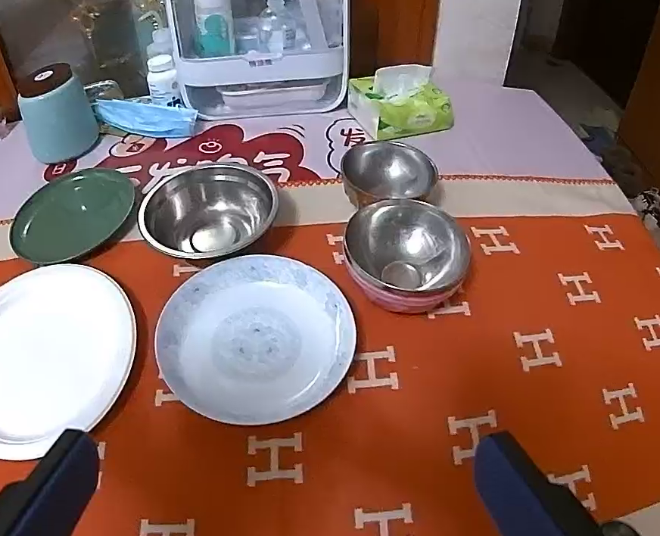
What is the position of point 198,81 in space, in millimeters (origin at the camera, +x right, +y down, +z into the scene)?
(-183, -272, 609)

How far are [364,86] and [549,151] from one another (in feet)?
1.020

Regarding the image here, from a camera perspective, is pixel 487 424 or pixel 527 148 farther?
pixel 527 148

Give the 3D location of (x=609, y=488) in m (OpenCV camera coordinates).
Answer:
(0.262, 0.193, 0.330)

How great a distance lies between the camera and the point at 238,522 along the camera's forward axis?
1.028 ft

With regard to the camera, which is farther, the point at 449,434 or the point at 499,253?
the point at 499,253

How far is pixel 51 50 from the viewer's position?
2.234 feet

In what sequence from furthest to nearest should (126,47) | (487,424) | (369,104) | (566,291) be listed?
(126,47) → (369,104) → (566,291) → (487,424)

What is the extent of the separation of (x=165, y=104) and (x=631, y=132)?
223.2 cm

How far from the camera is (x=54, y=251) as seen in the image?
48.5cm

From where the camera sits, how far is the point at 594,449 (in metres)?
0.356

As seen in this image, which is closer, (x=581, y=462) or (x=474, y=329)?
(x=581, y=462)

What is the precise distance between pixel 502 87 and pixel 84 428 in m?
0.876

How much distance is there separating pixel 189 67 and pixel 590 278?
1.954 feet

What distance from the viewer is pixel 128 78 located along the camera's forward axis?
2.540 ft

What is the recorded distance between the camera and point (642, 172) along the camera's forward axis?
1.846 meters

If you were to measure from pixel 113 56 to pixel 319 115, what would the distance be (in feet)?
1.370

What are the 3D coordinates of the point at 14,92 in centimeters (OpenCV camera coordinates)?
(-59.3, -35.3, 69.1)

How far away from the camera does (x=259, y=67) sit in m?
0.602

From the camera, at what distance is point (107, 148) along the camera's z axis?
25.14 inches

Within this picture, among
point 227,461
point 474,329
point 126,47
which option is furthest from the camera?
point 126,47

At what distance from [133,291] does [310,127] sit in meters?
0.364

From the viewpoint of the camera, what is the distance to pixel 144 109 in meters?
0.627
